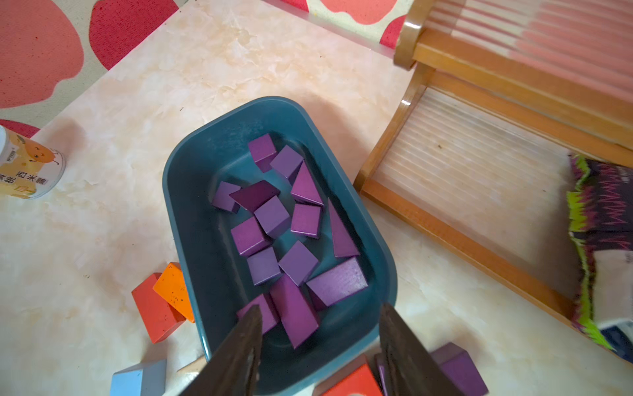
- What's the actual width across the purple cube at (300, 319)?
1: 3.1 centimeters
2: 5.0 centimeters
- 1
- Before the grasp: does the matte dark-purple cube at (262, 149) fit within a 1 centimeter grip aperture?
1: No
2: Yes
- 1
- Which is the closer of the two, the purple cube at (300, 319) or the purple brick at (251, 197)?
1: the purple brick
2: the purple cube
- 2
